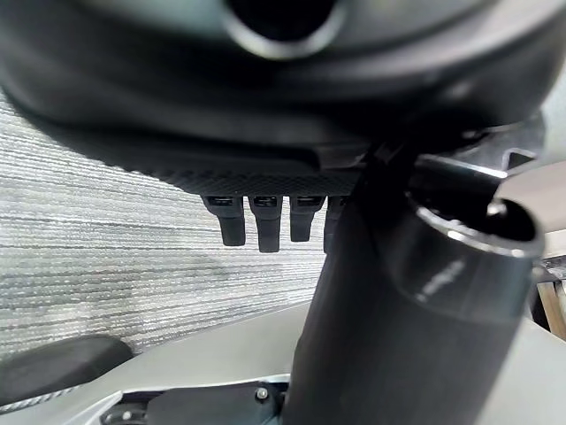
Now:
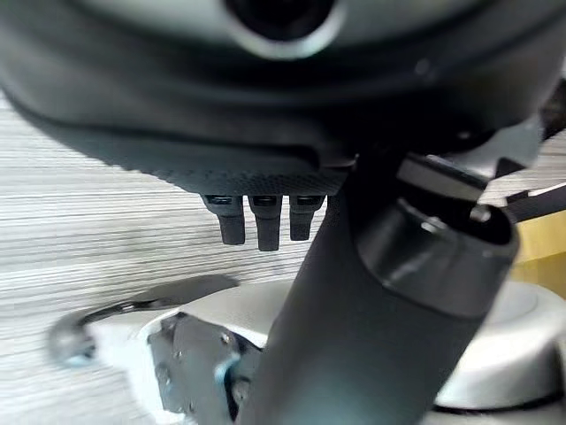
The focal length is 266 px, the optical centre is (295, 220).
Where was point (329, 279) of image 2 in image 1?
on the gripper
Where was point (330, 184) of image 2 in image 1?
on the gripper
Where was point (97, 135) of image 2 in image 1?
on the gripper
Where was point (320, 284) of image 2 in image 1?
on the gripper
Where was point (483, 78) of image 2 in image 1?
on the gripper
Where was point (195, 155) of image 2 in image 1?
on the gripper
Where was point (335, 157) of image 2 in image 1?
on the gripper
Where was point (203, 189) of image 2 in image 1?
on the gripper
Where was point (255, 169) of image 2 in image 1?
on the gripper
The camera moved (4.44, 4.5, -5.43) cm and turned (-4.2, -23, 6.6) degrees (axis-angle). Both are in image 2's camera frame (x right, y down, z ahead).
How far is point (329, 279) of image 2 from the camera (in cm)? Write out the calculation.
In image 1: it moves with the camera, so can't triangulate
Depth ~ 6.4 cm
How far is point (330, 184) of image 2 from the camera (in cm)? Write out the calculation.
In image 1: it moves with the camera, so can't triangulate
Depth ~ 8.4 cm
